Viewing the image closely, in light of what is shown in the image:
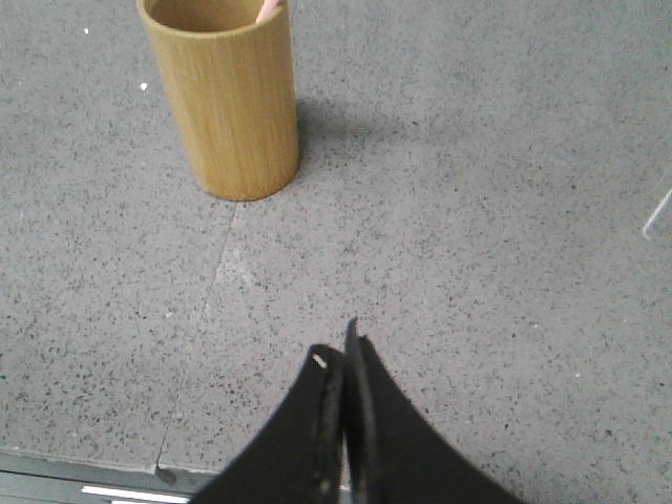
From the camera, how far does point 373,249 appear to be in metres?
0.344

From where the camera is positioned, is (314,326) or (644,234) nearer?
(314,326)

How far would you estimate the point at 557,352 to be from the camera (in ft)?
0.982

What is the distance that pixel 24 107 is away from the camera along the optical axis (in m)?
0.434

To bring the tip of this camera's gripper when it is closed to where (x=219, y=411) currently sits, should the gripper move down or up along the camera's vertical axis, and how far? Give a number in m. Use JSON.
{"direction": "down", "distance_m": 0.061}

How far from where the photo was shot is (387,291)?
325 millimetres

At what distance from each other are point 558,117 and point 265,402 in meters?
0.315

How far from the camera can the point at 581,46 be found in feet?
1.545

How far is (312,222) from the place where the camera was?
1.174 feet

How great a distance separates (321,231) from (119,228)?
0.458 feet

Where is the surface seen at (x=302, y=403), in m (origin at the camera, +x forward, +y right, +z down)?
(0.086, -0.005, 0.027)

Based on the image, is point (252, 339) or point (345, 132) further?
point (345, 132)

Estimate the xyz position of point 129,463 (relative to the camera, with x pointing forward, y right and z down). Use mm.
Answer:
(268, -104, 115)

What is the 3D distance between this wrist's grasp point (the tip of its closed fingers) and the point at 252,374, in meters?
0.190

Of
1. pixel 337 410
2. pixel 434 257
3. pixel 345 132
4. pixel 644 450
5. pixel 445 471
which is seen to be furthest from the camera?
pixel 345 132

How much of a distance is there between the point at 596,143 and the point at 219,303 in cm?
30.4

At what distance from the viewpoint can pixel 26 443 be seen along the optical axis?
10.83 inches

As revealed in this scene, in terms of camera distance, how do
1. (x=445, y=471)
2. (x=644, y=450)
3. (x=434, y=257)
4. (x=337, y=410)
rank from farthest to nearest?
(x=434, y=257), (x=644, y=450), (x=337, y=410), (x=445, y=471)

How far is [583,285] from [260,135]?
223mm

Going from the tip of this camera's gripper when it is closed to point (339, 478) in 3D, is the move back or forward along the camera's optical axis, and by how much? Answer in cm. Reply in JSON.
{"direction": "back", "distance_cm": 3.5}

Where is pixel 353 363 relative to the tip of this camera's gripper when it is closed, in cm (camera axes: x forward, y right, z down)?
(-1.6, 0.1, -0.8)

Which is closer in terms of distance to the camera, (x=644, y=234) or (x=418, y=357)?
(x=418, y=357)

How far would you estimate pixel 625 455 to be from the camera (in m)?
0.266

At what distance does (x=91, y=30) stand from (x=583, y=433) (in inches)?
20.53

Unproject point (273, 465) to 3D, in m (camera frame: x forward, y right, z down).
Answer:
(0.069, -0.008, 0.030)

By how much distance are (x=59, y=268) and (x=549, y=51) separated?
43.6cm

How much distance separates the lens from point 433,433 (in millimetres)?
77
